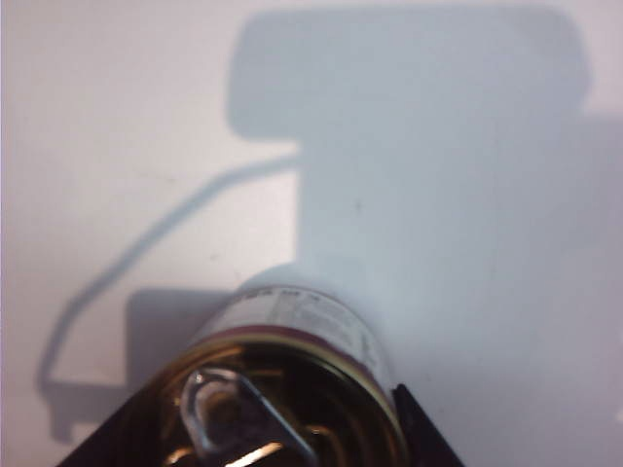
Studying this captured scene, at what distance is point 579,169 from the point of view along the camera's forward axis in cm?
10.0

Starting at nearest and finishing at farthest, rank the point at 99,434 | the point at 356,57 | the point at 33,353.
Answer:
the point at 99,434, the point at 356,57, the point at 33,353

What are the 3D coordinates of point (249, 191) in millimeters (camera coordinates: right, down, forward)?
(-17, -10, 110)

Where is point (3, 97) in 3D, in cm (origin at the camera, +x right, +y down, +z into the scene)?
(-8.1, -3.5, 11.4)

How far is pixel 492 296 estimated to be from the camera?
0.11 m

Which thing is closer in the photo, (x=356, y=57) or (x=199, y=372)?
(x=199, y=372)

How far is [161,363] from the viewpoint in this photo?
0.398 feet

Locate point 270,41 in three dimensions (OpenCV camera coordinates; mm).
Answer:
(-11, -44, 104)

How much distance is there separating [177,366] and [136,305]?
4.3 centimetres

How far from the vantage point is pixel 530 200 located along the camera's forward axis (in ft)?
0.34

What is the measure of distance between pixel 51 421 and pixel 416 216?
0.12 meters

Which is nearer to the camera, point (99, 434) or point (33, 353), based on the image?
point (99, 434)

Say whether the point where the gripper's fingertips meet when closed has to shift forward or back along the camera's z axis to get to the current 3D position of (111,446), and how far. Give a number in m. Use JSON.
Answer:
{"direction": "back", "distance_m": 0.017}

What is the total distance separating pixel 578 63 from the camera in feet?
0.32

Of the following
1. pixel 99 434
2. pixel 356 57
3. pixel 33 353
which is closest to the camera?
pixel 99 434

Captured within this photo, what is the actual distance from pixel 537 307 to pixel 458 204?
3.1 centimetres

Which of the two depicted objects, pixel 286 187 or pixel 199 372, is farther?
pixel 286 187

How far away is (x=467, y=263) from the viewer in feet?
0.35

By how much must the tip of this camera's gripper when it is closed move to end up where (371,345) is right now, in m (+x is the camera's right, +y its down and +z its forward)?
(0.022, -0.010, 0.009)

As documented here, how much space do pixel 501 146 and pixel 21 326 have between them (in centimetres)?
13.5

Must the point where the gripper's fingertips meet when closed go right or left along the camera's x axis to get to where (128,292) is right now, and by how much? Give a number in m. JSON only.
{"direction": "left", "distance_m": 0.042}

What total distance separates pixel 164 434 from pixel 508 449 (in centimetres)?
8.5

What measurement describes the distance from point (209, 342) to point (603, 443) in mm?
101

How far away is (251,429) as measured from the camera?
0.08 metres

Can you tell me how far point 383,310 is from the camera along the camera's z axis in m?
0.11

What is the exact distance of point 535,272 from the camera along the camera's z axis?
105mm

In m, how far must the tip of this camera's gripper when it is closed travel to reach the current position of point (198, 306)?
0.04
